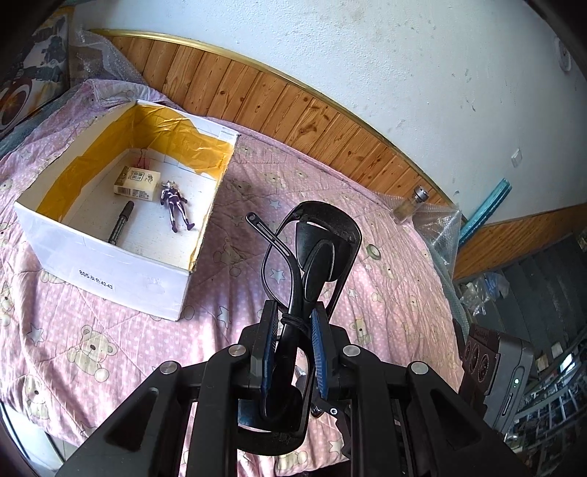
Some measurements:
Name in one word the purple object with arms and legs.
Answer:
Figurine
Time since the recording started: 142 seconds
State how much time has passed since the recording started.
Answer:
142 seconds have passed since the recording started.
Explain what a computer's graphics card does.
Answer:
A graphics card processes and renders the images that are shown on a computer's display.
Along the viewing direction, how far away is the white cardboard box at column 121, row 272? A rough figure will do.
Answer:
6 inches
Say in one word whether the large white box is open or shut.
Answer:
Open
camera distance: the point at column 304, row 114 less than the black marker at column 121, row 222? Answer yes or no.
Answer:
No
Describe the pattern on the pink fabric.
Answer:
The pink fabric is printed with teddy bears and stars.
